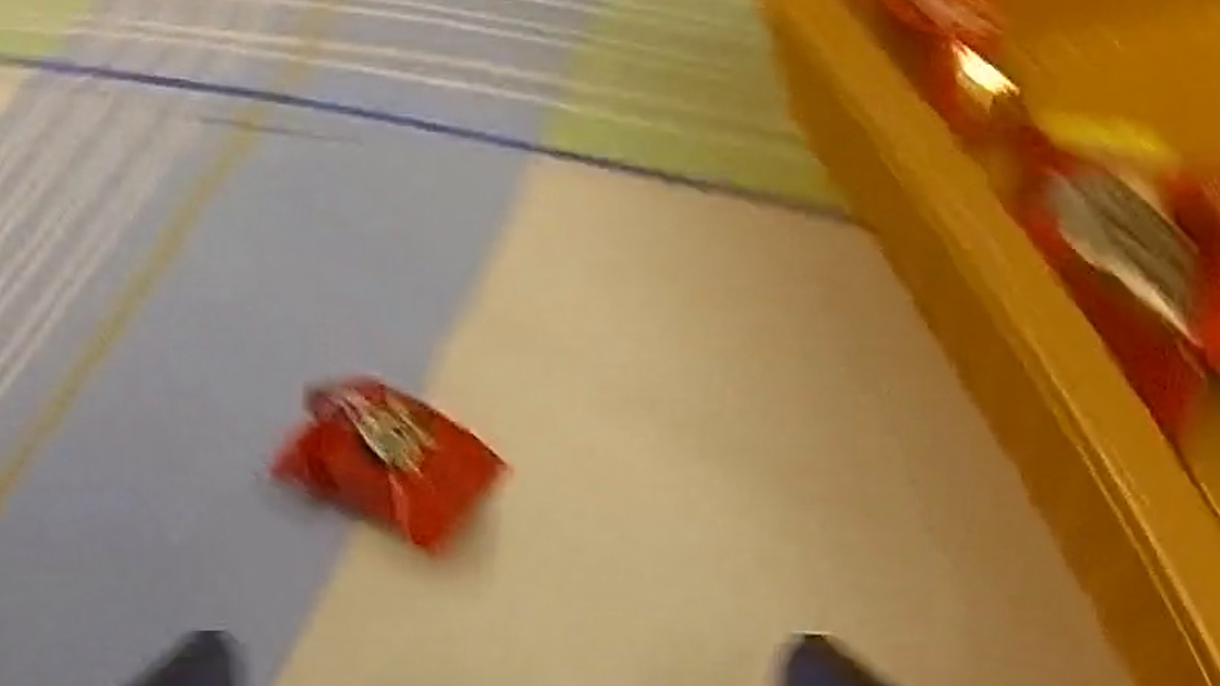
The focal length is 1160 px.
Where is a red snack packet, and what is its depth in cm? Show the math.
Location: (389, 462)
Edges: (307, 417), (478, 506)
Span in pixels = √((478 - 307)² + (506 - 417)²) = 193 px
True span ≈ 3.5 cm
Depth = focal length · true span / span in pixels = 1160 · 3.5 / 193 = 21.0 cm
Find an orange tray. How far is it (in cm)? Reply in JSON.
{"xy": [1017, 269], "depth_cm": 14.4}
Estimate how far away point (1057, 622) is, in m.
0.18
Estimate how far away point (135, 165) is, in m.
0.27
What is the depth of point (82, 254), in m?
0.25
